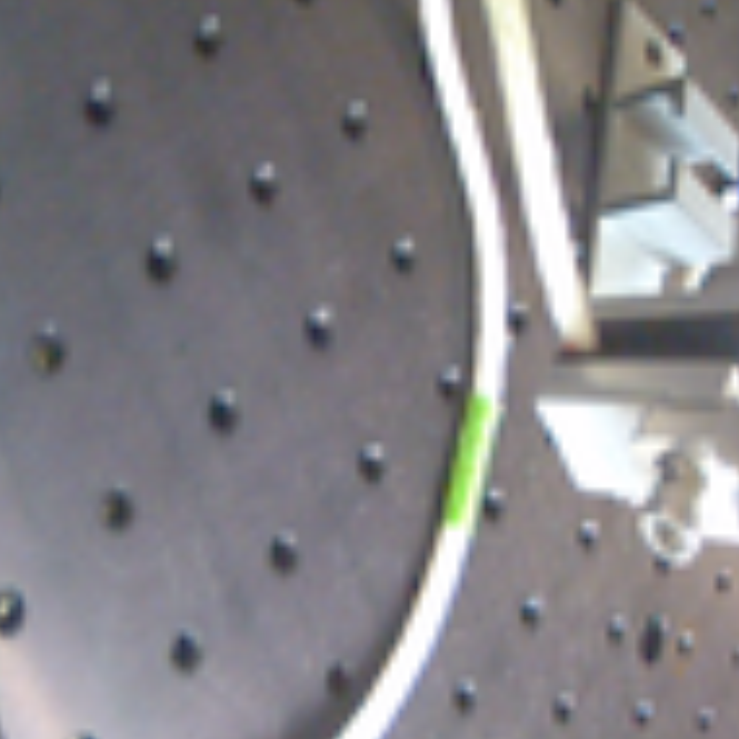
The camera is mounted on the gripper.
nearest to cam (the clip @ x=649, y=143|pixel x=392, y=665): Pixel x=392, y=665
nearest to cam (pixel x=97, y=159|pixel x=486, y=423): Pixel x=97, y=159
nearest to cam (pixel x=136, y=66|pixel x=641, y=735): Pixel x=136, y=66
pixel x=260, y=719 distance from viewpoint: 0.152 m
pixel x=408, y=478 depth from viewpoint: 0.173 m
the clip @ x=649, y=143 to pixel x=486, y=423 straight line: 0.083 m
